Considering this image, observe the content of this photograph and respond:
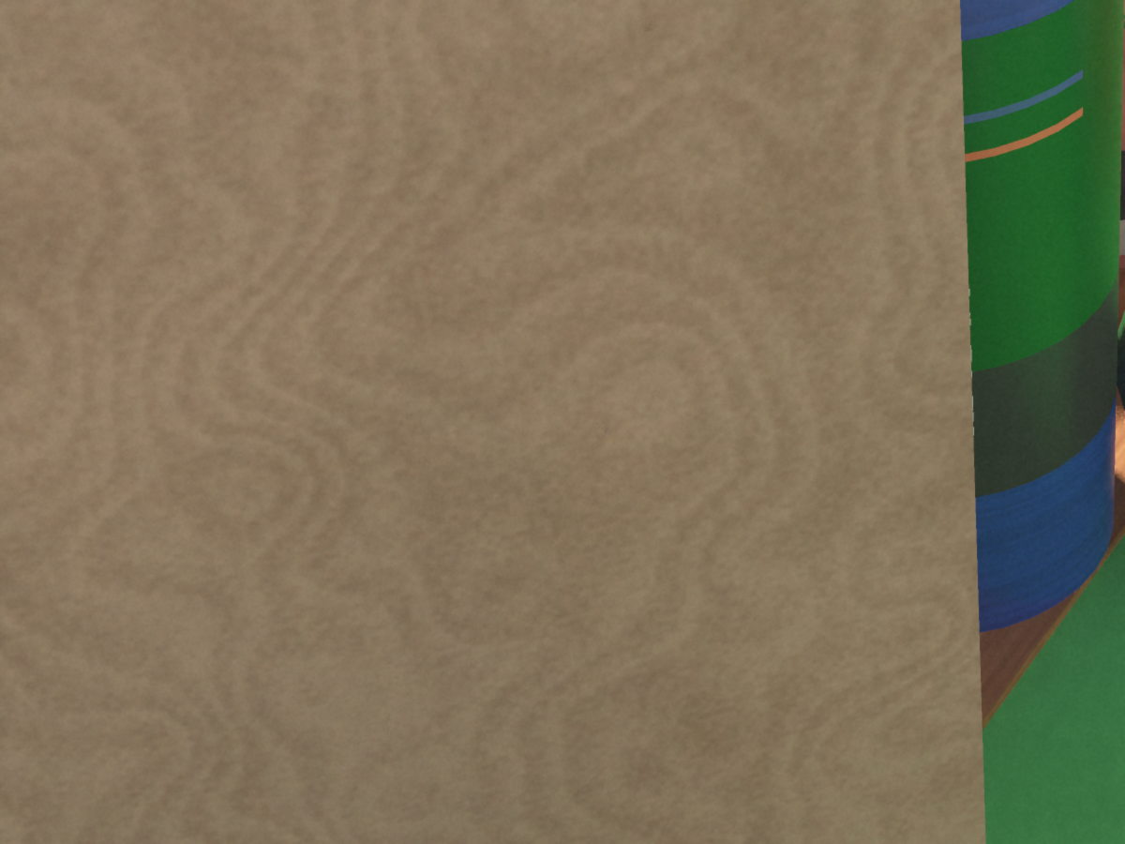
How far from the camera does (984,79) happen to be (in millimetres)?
450

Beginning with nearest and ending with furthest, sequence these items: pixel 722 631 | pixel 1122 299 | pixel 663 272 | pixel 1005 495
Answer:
1. pixel 663 272
2. pixel 722 631
3. pixel 1005 495
4. pixel 1122 299

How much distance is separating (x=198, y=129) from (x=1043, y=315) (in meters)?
0.252

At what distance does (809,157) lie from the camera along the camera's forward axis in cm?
29.9

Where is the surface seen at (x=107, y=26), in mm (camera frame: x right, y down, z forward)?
(-48, -41, 266)

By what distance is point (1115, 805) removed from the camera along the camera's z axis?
0.507 m

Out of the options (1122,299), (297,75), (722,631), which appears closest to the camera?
(297,75)

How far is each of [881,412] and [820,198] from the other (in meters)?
0.037

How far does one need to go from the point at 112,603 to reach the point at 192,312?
0.045 meters

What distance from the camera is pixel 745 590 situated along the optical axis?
34.3 cm

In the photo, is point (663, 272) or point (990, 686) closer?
point (663, 272)

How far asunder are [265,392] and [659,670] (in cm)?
7.7

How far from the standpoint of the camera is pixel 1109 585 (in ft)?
1.810

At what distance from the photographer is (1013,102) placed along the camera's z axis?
0.455m

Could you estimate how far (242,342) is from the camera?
29.6 cm

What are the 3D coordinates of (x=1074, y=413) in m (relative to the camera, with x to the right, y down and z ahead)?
(0.104, -0.002, 0.513)

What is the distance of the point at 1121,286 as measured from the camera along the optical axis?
0.621m

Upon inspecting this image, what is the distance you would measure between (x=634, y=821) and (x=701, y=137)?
0.382 feet

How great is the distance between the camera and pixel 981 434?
1.657 feet

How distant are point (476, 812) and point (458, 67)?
0.400ft

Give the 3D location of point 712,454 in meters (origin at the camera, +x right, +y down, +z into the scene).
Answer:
(0.019, 0.004, 0.325)

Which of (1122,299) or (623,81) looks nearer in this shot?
(623,81)

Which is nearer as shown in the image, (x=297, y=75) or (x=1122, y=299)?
(x=297, y=75)
